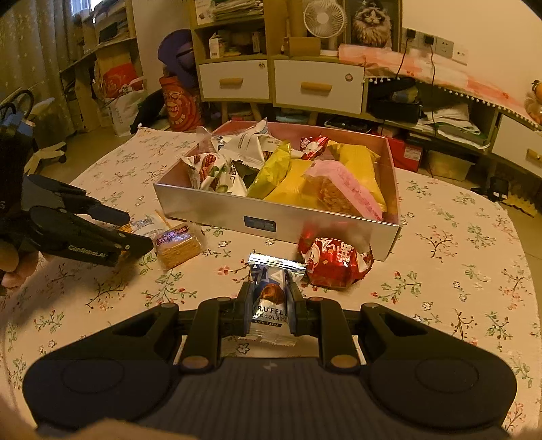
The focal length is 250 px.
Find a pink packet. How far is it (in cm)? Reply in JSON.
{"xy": [341, 193], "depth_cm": 20.8}
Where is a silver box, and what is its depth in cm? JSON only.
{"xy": [243, 214], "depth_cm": 23.7}
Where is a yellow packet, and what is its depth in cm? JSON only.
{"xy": [273, 171], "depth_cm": 24.5}
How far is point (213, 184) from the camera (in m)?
0.269
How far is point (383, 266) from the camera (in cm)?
21.8
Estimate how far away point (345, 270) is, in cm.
18.8
